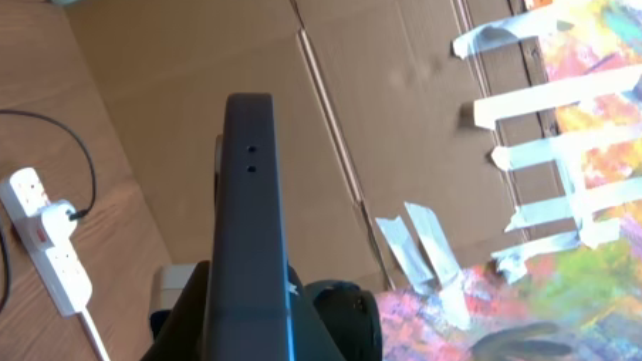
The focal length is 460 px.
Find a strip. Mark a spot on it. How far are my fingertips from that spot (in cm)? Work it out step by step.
Where the fingertips would meet: at (247, 284), depth ≈ 9.5 cm
Strip: at (561, 93), depth ≈ 90.8 cm
Forward = object depth − fingertip depth = 90.8 − 9.5 = 81.3 cm
Right of the fingertips ≈ 61.5 cm
Down from the fingertips ≈ -9.0 cm
Total distance = √(forward² + right² + down²) = √(81.3² + 61.5² + (-9.0)²) = 102.3 cm
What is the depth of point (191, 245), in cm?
102.0
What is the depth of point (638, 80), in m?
0.898
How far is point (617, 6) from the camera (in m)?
0.877
